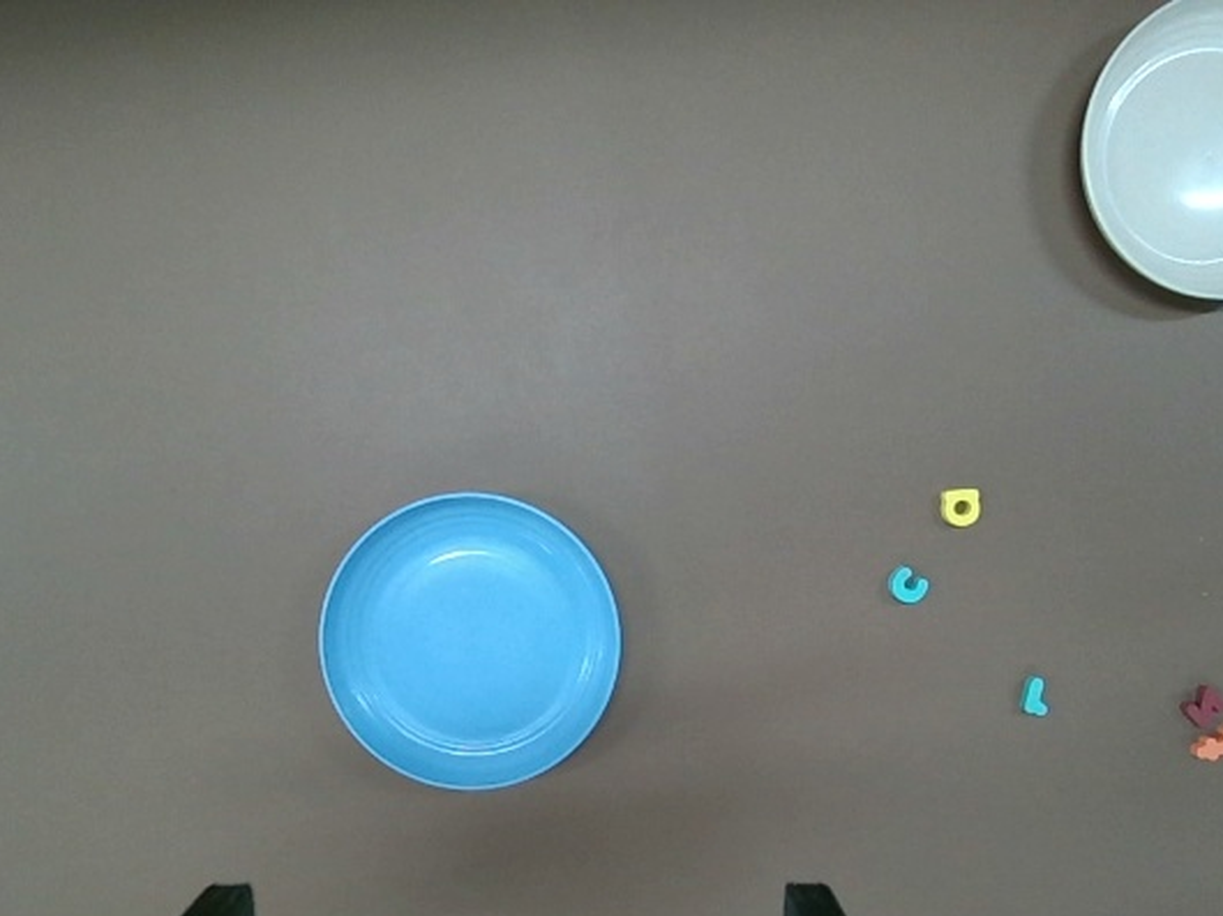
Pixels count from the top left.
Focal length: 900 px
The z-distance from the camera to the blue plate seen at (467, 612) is 606 mm.
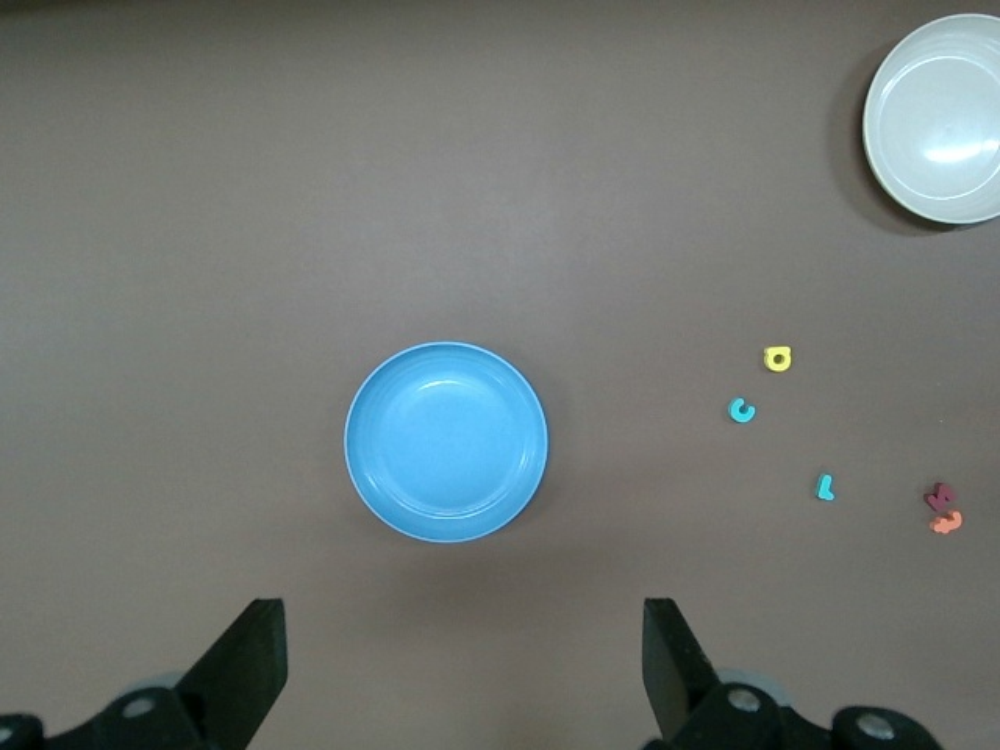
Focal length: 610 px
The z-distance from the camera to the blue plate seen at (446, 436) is 608 mm.
